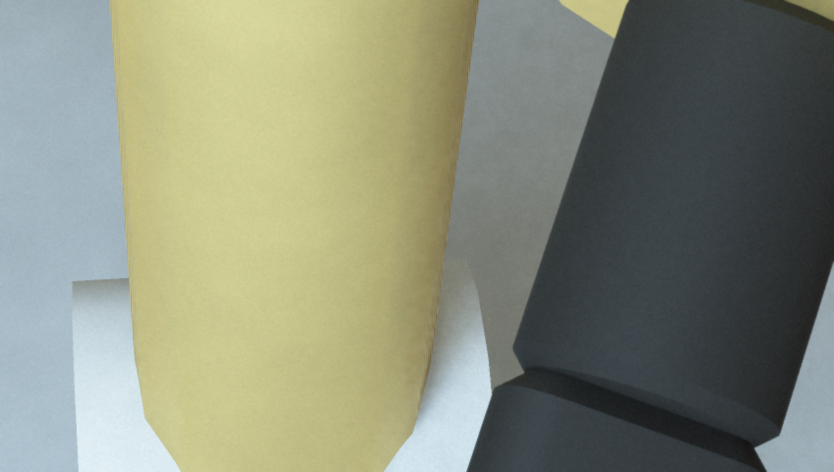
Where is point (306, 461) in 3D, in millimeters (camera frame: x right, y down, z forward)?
(-29, 59, 695)

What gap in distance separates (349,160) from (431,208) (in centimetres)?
5.2

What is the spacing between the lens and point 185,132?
1.874 feet

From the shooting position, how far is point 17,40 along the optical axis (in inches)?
41.37

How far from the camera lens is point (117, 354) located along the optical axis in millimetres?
732

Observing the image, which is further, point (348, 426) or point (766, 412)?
point (348, 426)

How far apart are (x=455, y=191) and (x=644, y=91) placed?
577 mm

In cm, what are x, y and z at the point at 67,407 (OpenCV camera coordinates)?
(-12.4, 6.1, 93.6)

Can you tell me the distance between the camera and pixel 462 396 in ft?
2.404

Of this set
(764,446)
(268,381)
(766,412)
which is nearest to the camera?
(766,412)

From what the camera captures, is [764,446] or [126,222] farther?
[764,446]

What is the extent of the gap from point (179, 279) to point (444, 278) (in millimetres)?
146

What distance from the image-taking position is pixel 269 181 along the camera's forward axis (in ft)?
1.890

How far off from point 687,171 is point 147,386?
30.7 cm

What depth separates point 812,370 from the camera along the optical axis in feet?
3.153

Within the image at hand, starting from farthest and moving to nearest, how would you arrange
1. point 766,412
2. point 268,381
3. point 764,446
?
point 764,446 > point 268,381 > point 766,412

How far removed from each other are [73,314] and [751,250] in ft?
1.155

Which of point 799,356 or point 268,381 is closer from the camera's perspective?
point 799,356

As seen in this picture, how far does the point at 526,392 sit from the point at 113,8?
7.36 inches

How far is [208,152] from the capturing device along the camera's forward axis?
22.59 inches

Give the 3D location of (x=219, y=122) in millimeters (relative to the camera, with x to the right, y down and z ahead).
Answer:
(-42, -24, 561)

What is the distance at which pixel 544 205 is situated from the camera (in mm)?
1007

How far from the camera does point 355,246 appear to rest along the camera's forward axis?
1.989 feet
